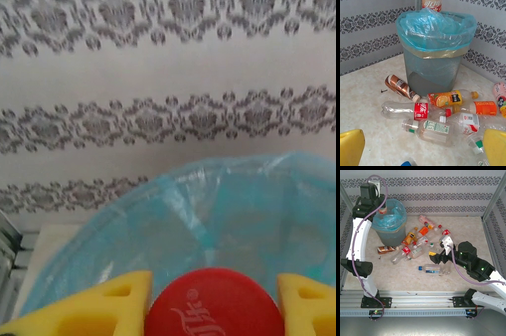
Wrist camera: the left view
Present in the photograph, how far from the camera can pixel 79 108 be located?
16.82 inches

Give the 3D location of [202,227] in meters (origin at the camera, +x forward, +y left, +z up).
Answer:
(0.296, -0.026, -0.044)

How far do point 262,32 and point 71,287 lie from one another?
256mm

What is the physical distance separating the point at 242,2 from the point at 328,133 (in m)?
0.193

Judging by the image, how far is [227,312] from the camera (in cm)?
8.1

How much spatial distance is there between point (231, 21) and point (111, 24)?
10.4 cm

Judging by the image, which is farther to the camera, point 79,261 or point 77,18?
point 77,18

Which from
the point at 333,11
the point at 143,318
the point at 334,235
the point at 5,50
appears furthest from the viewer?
the point at 5,50

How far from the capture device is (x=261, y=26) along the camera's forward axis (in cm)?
33.2

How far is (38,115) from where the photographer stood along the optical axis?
44.0cm

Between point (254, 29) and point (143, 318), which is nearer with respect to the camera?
point (143, 318)

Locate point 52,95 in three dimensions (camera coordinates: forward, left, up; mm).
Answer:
(416, 118, 75)

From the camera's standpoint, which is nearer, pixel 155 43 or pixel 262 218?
pixel 262 218

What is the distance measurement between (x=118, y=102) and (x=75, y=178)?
0.506ft

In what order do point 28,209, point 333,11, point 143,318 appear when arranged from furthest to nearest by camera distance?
point 28,209 > point 333,11 > point 143,318

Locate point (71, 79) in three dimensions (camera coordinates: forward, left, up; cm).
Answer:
(39.6, 9.5, 8.8)

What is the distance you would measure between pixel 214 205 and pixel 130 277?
0.671 ft

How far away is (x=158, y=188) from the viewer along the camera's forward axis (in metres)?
0.284

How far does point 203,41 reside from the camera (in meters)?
0.349

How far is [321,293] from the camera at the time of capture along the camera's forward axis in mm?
79

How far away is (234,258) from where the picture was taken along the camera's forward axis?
30.0cm

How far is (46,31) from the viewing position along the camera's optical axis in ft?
1.166

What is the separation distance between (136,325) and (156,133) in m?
0.382
